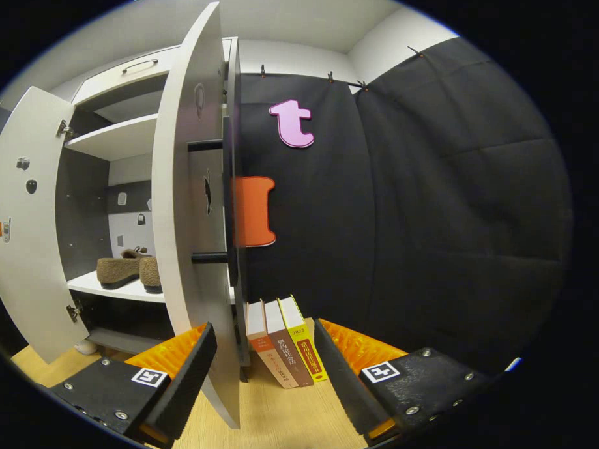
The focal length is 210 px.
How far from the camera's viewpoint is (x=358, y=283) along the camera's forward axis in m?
0.923

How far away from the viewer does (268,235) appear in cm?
80.4

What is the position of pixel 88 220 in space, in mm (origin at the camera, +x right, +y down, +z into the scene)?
(-657, -18, 405)

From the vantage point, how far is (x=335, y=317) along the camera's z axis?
0.900 meters

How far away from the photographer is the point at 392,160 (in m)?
0.867

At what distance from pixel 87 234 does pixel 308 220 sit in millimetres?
830

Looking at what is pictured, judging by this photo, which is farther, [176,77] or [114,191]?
[114,191]

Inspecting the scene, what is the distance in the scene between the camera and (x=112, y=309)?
1.519 feet

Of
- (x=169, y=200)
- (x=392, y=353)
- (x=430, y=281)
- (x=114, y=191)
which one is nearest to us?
(x=392, y=353)

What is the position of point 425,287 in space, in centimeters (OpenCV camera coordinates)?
(53.7, 28.6, 71.9)

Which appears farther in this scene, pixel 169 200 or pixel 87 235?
pixel 87 235

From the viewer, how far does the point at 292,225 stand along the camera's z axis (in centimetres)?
83.6

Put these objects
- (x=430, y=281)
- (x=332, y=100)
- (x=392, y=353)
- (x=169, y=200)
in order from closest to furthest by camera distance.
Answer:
(x=392, y=353) < (x=169, y=200) < (x=430, y=281) < (x=332, y=100)

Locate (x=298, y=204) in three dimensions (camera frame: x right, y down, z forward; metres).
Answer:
(-0.004, -0.093, 0.841)

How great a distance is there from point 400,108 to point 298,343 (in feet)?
3.607

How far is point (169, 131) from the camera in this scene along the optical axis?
0.104 m

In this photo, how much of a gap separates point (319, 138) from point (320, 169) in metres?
0.171

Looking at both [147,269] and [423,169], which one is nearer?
[147,269]

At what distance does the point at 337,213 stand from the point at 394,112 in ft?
2.142

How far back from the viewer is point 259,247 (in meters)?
0.799

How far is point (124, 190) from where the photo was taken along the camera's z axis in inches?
21.10

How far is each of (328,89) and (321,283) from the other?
1103 millimetres

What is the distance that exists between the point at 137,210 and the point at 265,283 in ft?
1.951
